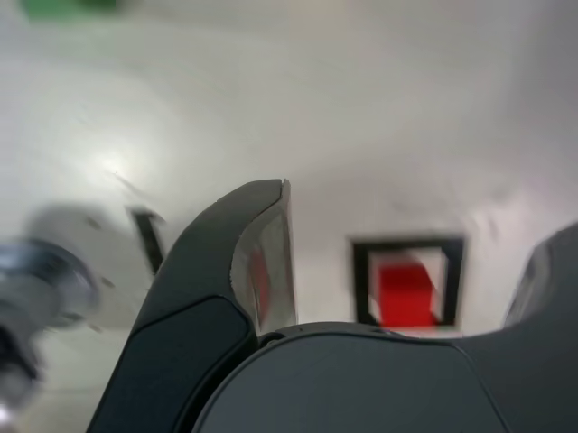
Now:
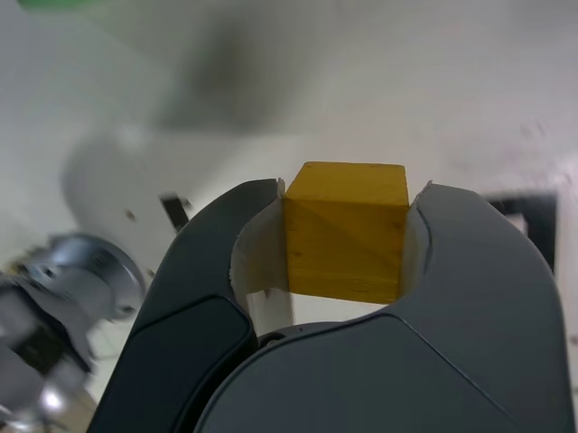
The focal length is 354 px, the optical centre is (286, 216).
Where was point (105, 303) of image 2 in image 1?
[51, 309]
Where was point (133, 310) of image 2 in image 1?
[79, 318]
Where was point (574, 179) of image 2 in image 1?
[478, 227]
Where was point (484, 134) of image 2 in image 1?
[421, 188]
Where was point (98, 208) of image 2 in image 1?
[57, 214]
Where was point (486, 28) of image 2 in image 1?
[430, 111]
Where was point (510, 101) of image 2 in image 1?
[441, 166]
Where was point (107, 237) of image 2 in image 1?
[62, 243]
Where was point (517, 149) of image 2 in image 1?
[443, 201]
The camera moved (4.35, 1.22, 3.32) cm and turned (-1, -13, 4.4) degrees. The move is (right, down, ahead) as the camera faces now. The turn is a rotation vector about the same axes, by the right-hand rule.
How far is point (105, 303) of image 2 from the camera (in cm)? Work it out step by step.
Same point in image 1: (51, 309)
Lens distortion: small
With the camera's turn undone = (51, 309) rotated by (1, 13, -4.4) degrees = (160, 306)
Parallax in x = 160 - 105 = 55 px
Pixels from centre = 160 - 286 = -126 px
Depth = (focal length * move right - pixels from centre * move ahead) / parallax = (354 * 4.35 - (-126) * 3.32) / 55 = (1539.9 - (-418.32)) / 55 = 1958.22 / 55 = 35.6 cm
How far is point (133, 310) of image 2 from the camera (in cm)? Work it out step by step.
Same point in image 1: (79, 318)
Lens distortion: small
With the camera's turn undone = (79, 318) rotated by (1, 13, -4.4) degrees = (183, 313)
Parallax in x = 183 - 133 = 50 px
Pixels from centre = 183 - 286 = -103 px
Depth = (focal length * move right - pixels from centre * move ahead) / parallax = (354 * 4.35 - (-103) * 3.32) / 50 = (1539.9 - (-341.96)) / 50 = 1881.86 / 50 = 37.6 cm
